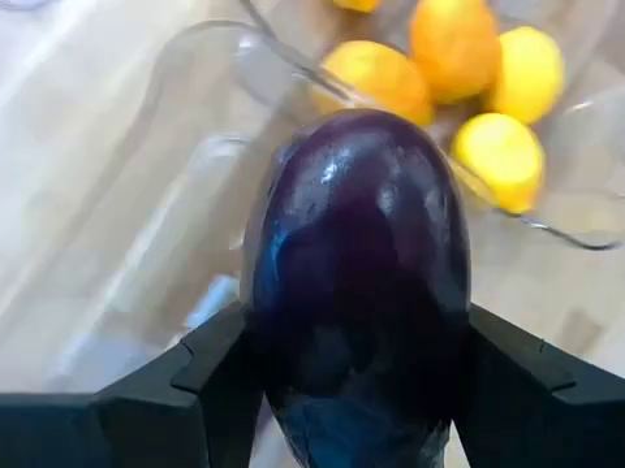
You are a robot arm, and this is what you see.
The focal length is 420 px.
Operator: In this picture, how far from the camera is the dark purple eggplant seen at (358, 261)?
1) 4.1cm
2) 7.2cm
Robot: 2) 7.2cm
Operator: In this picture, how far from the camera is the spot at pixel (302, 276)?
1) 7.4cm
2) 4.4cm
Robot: 1) 7.4cm
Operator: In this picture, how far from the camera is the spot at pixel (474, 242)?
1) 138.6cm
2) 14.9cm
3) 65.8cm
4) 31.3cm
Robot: 4) 31.3cm
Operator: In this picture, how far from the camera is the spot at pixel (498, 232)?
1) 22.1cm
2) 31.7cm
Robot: 2) 31.7cm
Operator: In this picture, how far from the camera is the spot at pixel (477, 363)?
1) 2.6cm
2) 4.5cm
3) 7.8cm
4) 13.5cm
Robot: 3) 7.8cm
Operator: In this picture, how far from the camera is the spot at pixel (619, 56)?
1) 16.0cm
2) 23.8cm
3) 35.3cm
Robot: 3) 35.3cm
